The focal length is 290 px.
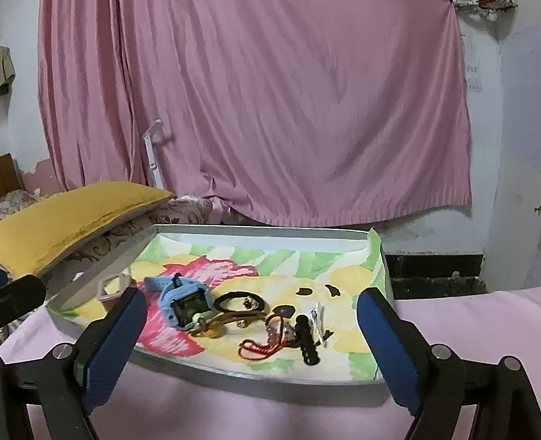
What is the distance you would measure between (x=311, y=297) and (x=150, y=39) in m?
1.462

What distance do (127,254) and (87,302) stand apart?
4.15 inches

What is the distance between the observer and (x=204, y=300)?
266 millimetres

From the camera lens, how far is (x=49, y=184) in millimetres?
1781

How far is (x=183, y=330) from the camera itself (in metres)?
0.259

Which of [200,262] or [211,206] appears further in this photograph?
[211,206]

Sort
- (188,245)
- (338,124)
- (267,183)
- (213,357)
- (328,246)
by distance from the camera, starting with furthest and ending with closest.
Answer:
1. (267,183)
2. (338,124)
3. (188,245)
4. (328,246)
5. (213,357)

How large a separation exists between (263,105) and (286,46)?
0.956 feet

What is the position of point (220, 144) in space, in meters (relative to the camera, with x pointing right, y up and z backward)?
(-0.238, 0.359, -1.328)

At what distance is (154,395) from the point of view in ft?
0.625

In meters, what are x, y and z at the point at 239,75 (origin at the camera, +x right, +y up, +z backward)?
(-0.132, 0.646, -1.174)

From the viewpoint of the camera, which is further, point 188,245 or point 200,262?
point 188,245

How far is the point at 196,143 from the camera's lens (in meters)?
1.353

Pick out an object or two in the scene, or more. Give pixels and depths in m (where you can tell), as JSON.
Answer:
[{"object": "black hair tie", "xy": [239, 301]}, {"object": "red cord bracelet", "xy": [264, 341]}, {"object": "black hair pin", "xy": [306, 339], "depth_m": 0.233}, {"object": "small silver clip", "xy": [318, 314], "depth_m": 0.268}]

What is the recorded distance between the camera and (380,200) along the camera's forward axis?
1.240m

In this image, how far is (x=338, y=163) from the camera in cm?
123.6

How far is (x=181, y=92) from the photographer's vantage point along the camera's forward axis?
125.6 centimetres

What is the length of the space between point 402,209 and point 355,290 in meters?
1.064
